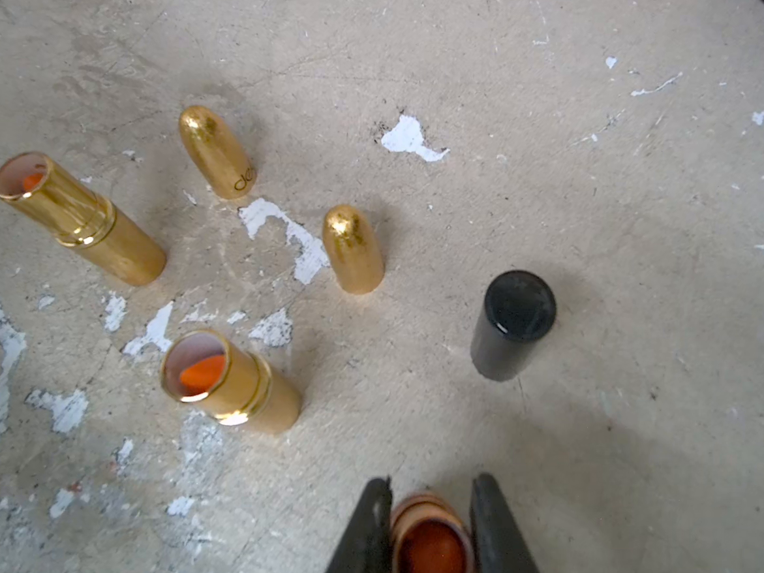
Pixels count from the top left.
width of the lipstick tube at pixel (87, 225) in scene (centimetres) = 1.9
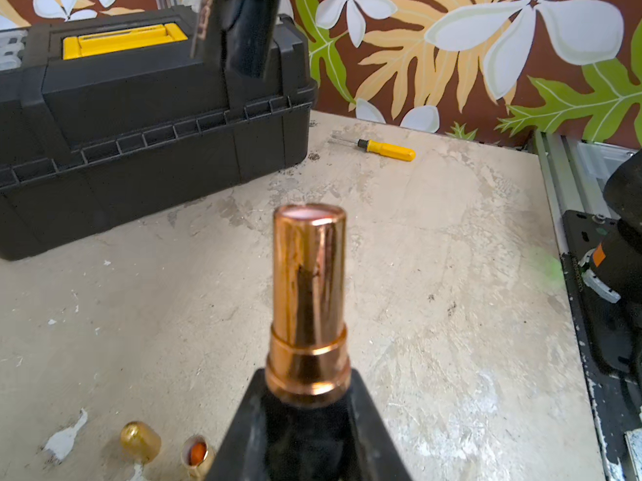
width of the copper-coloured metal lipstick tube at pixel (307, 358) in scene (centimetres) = 1.5
